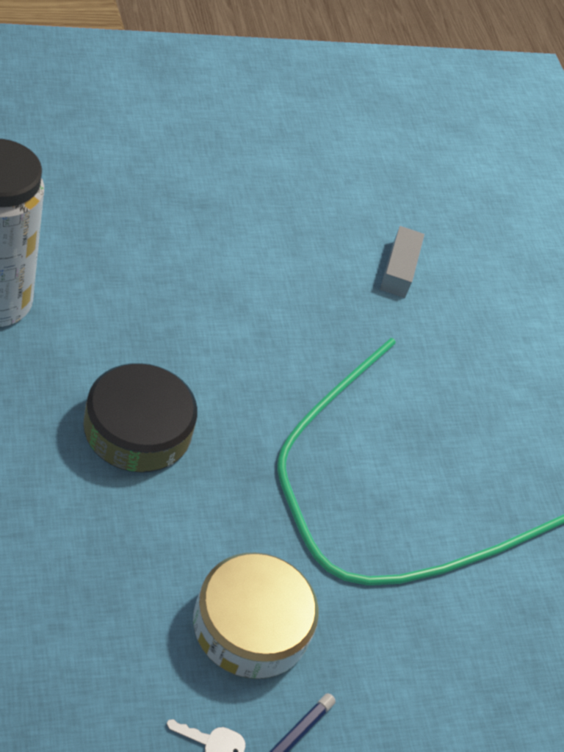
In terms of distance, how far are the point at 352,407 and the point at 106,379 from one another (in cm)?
21.0

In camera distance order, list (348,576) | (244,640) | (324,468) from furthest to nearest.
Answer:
1. (324,468)
2. (348,576)
3. (244,640)

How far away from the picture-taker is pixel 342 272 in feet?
3.837

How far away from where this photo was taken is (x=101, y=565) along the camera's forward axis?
36.67 inches

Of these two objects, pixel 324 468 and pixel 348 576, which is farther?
pixel 324 468

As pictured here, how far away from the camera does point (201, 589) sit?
0.901 metres

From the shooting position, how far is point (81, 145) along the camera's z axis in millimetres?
1199

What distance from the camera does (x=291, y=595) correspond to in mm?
909

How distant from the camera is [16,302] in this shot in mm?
1026

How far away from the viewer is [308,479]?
1.018m

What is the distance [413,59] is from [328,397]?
496 mm

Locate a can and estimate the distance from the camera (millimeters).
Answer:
[139, 417], 977 millimeters

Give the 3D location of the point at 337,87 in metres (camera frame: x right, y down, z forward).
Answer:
(0.057, -0.297, 1.335)

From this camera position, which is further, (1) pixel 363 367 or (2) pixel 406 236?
(2) pixel 406 236

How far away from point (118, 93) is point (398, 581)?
1.868 ft

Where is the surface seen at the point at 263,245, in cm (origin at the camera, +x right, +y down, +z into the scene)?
(-1.7, -11.8, 116.9)

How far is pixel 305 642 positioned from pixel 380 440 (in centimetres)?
22.1

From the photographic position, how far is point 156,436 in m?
0.969
